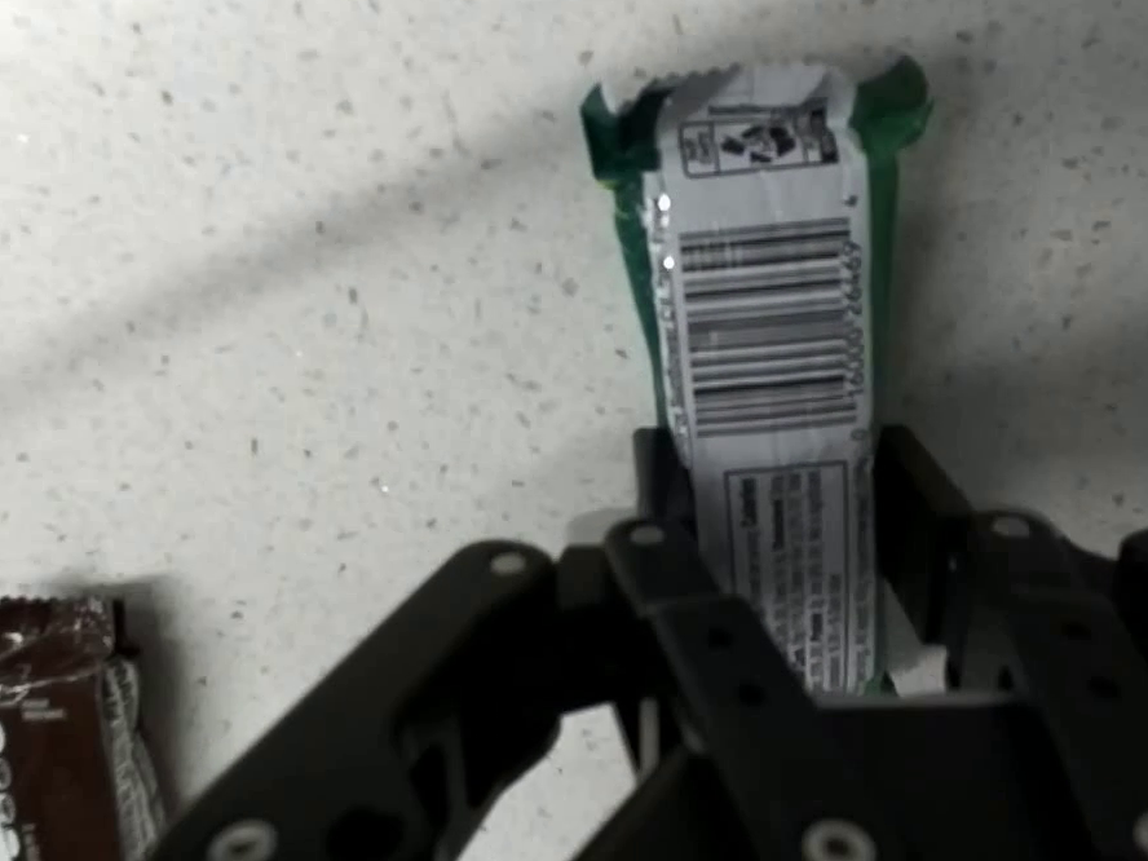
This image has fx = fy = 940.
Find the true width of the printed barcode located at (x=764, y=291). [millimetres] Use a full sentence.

From the image, the width of the printed barcode located at (x=764, y=291) is estimated at 26 millimeters.

